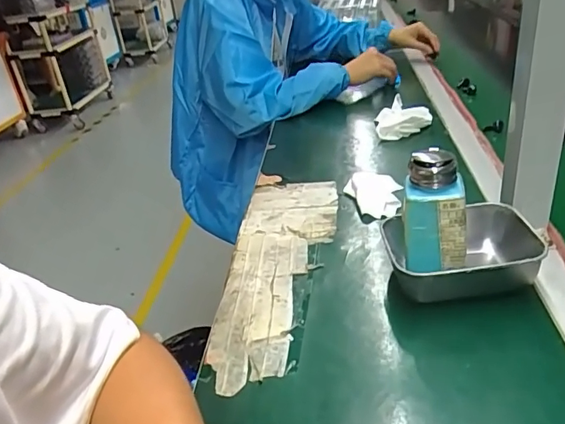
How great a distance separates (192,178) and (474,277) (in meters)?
0.85

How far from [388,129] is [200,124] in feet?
1.60

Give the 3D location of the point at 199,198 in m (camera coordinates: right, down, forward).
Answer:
(-0.195, -0.032, 1.180)

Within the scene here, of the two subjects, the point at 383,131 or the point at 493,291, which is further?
the point at 383,131

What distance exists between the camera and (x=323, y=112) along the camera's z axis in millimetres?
988

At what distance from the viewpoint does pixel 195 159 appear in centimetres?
116.9

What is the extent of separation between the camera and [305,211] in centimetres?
63.4

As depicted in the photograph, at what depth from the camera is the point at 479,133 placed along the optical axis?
78.4cm

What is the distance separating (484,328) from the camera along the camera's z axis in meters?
0.43

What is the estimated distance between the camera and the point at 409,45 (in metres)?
1.21

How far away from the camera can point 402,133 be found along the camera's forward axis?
81.3 cm

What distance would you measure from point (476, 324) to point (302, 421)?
0.586ft

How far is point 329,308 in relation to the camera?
471mm

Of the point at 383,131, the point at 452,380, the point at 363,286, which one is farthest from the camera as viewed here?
the point at 383,131

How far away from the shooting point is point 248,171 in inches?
43.80

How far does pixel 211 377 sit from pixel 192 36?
805 mm

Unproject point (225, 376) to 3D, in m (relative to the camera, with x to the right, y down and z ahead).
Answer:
(-0.046, 0.135, 0.414)

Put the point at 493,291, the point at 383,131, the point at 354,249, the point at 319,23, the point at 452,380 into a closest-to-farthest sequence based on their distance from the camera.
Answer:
1. the point at 452,380
2. the point at 493,291
3. the point at 354,249
4. the point at 383,131
5. the point at 319,23

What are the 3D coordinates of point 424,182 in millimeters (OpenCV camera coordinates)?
(121, -25, 424)

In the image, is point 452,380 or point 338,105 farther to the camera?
point 338,105

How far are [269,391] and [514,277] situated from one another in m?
0.23

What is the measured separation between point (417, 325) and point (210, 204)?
77.1 cm

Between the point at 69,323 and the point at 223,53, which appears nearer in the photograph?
the point at 69,323
